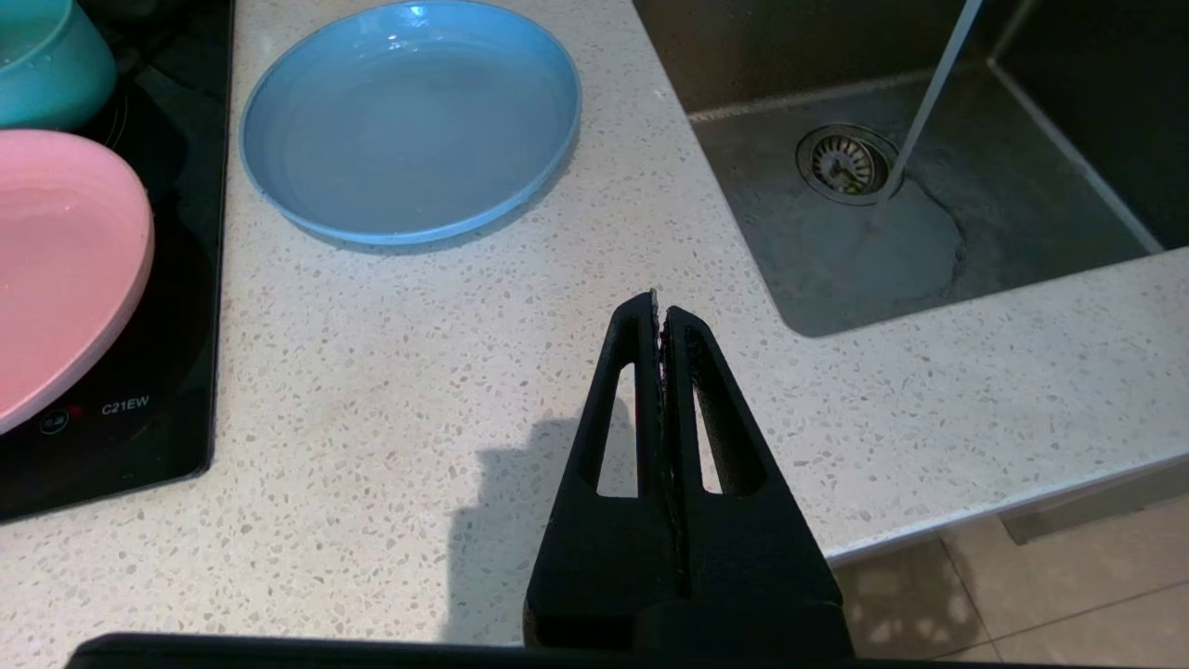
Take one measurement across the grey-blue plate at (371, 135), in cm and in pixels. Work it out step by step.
Actual size ≈ 19.9 cm
Edges: (246, 170), (578, 78)
Apparent size = √((578 − 246)² + (170 − 78)²) = 345 px
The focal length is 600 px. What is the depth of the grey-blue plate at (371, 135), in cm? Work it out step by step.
Distance from the camera = focal length × actual size ÷ apparent size = 600 × 19.9 ÷ 345 = 34.6 cm
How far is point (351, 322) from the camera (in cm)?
32.5
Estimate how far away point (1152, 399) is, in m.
0.293
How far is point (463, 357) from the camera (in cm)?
31.3
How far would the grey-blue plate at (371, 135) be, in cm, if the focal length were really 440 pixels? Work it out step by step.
Distance from the camera = focal length × actual size ÷ apparent size = 440 × 19.9 ÷ 345 = 25.4 cm
